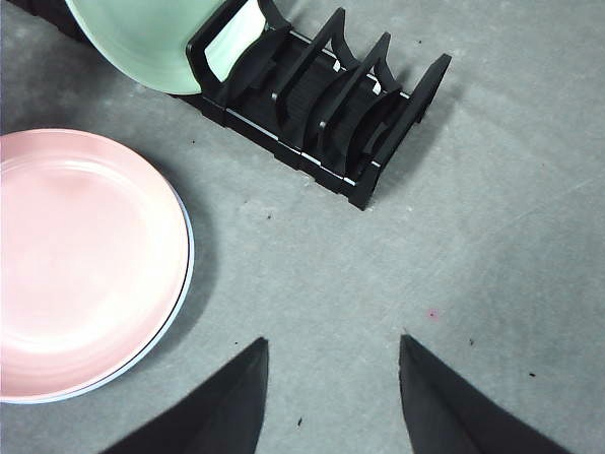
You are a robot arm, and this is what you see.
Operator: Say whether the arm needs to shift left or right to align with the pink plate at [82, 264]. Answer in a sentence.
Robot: That's left.
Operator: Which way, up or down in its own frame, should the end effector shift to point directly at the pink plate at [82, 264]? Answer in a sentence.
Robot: Move the gripper down.
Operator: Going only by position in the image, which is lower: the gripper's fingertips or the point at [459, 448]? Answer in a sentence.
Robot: In the image, the point at [459, 448] appears lower than the gripper's fingertips.
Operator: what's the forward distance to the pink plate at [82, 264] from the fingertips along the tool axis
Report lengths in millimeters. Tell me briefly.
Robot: Something like 225 mm.
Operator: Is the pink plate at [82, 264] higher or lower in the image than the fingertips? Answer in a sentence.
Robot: In the image, the pink plate at [82, 264] appears higher than the fingertips.
